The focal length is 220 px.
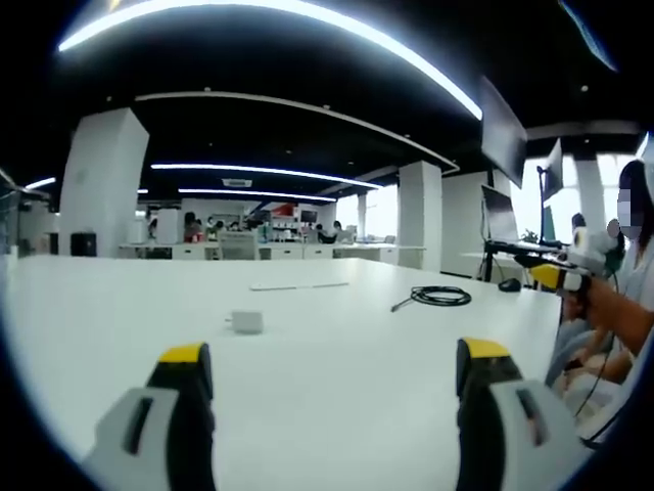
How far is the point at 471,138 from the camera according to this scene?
308.0 centimetres

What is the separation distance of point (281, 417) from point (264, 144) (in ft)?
14.443

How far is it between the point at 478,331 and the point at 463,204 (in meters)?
5.319

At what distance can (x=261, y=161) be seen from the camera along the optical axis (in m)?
4.570

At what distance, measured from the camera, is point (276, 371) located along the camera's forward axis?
0.198 metres

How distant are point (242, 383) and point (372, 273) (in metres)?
0.725

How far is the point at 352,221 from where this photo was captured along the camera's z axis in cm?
619.8

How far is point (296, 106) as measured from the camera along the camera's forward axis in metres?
2.516

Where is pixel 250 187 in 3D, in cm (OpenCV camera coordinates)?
(-229.4, -163.2, 573.9)

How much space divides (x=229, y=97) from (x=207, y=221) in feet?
13.809

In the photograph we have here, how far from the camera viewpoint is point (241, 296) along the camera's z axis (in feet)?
1.527

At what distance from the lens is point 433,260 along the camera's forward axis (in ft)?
14.153

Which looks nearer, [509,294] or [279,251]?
[509,294]

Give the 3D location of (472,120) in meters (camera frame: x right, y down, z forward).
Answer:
(2.335, -2.044, 2.519)

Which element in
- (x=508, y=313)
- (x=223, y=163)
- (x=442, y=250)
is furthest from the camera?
(x=442, y=250)

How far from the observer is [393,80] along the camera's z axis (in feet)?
6.636

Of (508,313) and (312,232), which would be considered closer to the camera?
(508,313)

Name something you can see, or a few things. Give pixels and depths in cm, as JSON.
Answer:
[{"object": "white worktop", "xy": [337, 338], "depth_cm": 29.0}, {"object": "charger adapter", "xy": [246, 322], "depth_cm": 28.5}]
